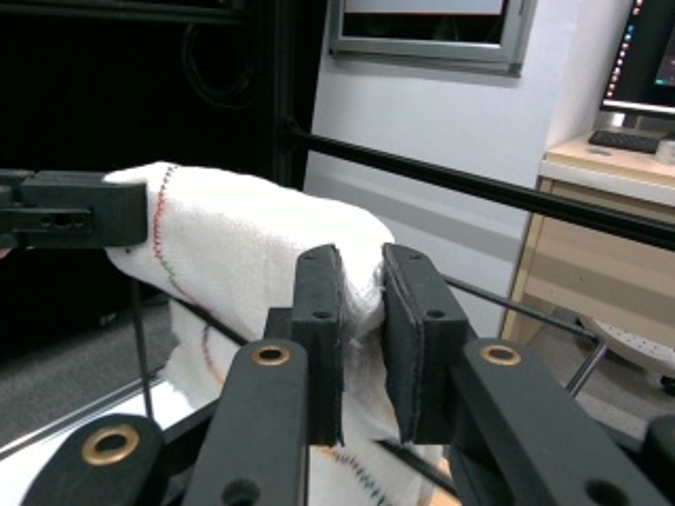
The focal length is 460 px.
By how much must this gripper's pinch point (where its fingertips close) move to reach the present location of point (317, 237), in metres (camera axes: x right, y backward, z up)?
(-0.010, -0.012, 0.011)

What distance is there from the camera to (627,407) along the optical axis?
1.429 metres

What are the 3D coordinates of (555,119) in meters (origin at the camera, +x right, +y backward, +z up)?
(0.551, -1.176, 0.339)

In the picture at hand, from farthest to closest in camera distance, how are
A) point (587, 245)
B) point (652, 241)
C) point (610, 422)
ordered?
point (610, 422) > point (587, 245) > point (652, 241)

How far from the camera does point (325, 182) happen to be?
1.730m

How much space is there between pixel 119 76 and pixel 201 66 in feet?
0.804

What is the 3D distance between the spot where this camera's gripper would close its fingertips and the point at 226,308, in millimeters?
65

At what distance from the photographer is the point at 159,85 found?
126.4cm

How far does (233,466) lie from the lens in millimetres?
47

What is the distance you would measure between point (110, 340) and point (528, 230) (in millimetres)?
1417

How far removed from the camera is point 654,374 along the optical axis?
157.9 cm

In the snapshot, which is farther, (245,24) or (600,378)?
(600,378)

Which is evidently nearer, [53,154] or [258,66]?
[53,154]

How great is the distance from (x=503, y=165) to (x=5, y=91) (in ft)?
4.062

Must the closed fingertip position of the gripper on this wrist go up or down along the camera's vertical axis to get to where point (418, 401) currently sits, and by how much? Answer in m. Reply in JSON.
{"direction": "down", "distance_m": 0.019}

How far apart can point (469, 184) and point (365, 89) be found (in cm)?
61.8

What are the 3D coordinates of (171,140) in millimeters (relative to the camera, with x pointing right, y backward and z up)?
(-499, -1360, 340)

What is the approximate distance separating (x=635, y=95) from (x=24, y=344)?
79.23 inches

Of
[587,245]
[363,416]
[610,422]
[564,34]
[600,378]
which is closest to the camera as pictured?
[363,416]

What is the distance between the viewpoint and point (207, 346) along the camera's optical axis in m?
0.166

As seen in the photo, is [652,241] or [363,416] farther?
[652,241]

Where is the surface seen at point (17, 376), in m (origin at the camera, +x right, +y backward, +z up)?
(-0.997, -1.381, -0.385)

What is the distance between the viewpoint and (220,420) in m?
0.054

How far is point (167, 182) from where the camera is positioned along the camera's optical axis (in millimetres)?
172

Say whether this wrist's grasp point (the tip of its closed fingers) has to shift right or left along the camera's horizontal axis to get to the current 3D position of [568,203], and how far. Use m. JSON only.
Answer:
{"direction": "right", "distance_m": 0.443}

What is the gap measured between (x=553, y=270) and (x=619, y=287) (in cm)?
16.2

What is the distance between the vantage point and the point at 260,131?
1.400 metres
